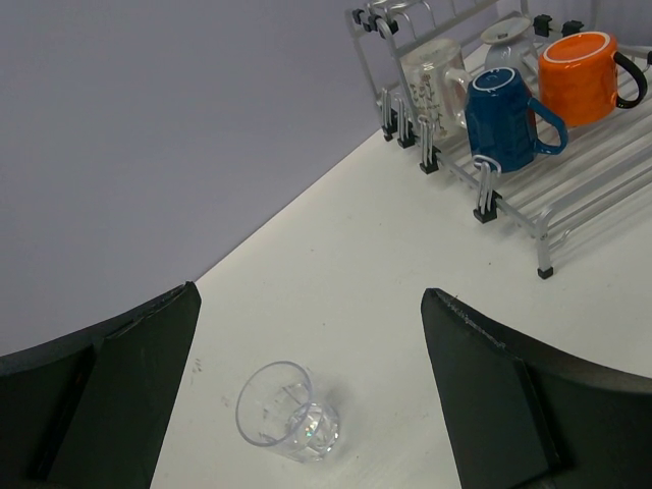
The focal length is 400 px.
Which side is the orange mug @ (578, 71) on compared to the white mug @ (438, 78) in the image, right or left?

right

For the blue mug @ (501, 104) to end up horizontally centred in the image, which way sideways does it need to move?

left

In this gripper camera view, is the blue mug @ (501, 104) too wide to fit between fingers that open to 77 millimeters? Reply YES or NO.

YES

